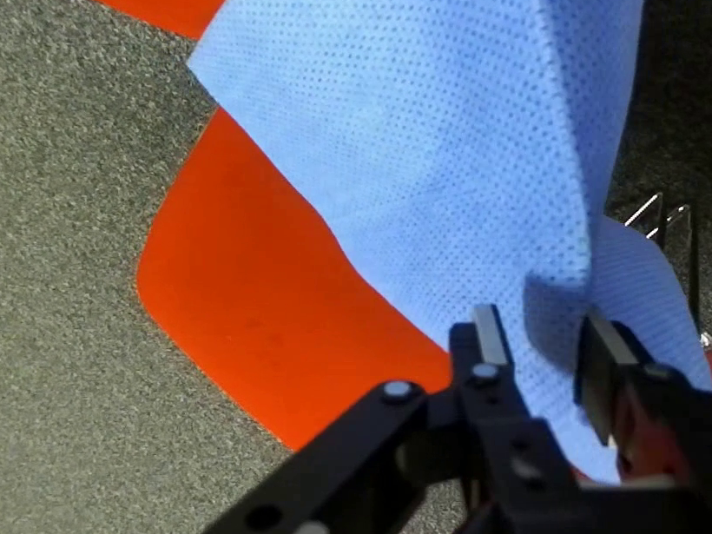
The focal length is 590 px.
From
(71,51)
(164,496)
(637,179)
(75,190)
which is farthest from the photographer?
(164,496)

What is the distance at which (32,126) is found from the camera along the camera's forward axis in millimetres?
1375

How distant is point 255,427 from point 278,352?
778 mm

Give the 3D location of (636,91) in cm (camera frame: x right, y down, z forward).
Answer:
(41.0, -25.6, 83.1)

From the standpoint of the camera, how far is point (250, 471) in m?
1.458

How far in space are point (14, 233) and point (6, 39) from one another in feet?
1.478

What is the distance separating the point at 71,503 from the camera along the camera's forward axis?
1.829 m

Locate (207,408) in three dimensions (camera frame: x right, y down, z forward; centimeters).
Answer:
(-34.7, 33.6, 144.9)

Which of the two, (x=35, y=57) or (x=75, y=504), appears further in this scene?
(x=75, y=504)

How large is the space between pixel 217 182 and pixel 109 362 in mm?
1054

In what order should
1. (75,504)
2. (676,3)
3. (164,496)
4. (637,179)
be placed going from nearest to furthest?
1. (676,3)
2. (637,179)
3. (164,496)
4. (75,504)

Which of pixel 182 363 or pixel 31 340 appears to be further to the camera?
pixel 31 340

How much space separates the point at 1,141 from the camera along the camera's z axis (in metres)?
1.433

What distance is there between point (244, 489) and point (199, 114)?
0.895m

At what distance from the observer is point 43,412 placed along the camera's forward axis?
68.13 inches

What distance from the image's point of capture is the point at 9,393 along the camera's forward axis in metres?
1.765

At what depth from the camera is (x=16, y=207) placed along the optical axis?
1487 mm

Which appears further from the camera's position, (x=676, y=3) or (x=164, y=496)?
(x=164, y=496)

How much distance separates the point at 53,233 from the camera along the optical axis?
4.808ft

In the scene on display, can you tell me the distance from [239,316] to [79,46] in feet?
2.788

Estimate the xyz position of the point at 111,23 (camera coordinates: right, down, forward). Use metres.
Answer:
(-0.461, -0.465, 1.194)

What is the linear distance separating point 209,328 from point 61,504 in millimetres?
1471

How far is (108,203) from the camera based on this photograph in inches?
53.40
